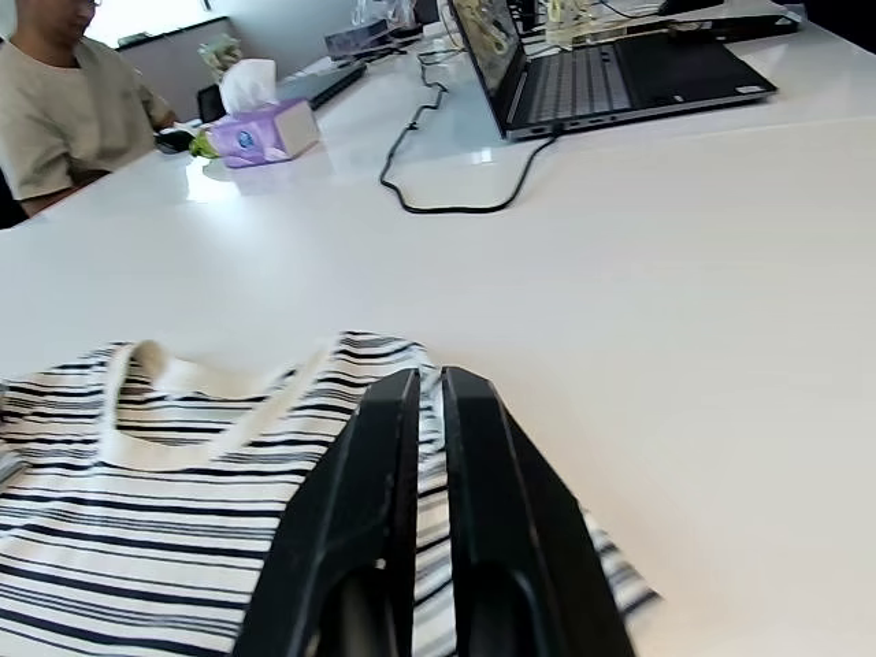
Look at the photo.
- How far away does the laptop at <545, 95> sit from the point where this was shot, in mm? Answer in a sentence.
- Relative to the camera, the laptop at <545, 95> sits at a depth of 536 mm.
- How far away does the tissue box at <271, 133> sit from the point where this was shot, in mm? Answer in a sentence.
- Relative to the camera, the tissue box at <271, 133> sits at a depth of 573 mm.
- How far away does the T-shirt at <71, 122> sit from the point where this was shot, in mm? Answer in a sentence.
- Relative to the camera, the T-shirt at <71, 122> sits at a depth of 970 mm.
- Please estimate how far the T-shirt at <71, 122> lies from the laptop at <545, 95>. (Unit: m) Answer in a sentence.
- The T-shirt at <71, 122> and the laptop at <545, 95> are 1.115 m apart.
